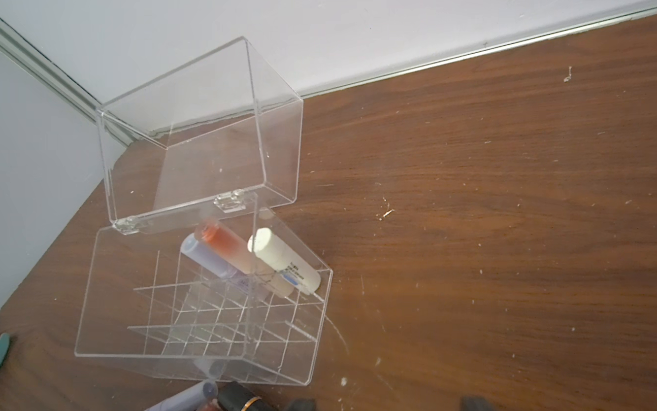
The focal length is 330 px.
<question>Which is the far one, the spot at <96, 390> or the spot at <32, 71>?</question>
<answer>the spot at <32, 71></answer>
<question>Which is farther away in this picture, the spot at <309, 328> or the spot at <110, 22>?</question>
<answer>the spot at <110, 22></answer>
<question>Which is at less depth: the spot at <52, 328> or the spot at <357, 141>?</question>
<answer>the spot at <357, 141></answer>
<question>Camera distance of the spot at <207, 243>?</question>
<answer>253 mm</answer>
<question>Now find how far the spot at <52, 328> is from the spot at <110, 22>.</question>
<answer>428 mm</answer>
